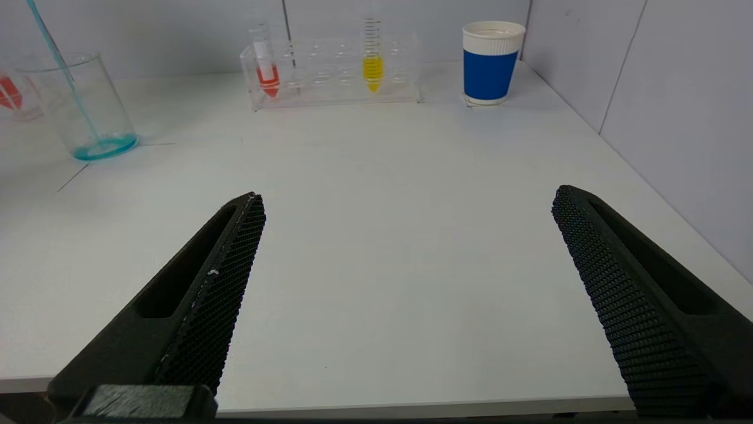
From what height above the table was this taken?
21.7 cm
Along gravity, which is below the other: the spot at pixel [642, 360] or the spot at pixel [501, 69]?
the spot at pixel [501, 69]
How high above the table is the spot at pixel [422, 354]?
0.0 cm
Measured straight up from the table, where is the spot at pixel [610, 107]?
3.4 cm
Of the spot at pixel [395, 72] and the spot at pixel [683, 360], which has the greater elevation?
the spot at pixel [683, 360]
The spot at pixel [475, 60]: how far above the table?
6.1 cm
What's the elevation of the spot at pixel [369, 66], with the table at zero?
5.0 cm
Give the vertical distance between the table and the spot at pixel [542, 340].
0.0 cm
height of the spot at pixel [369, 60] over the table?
5.7 cm
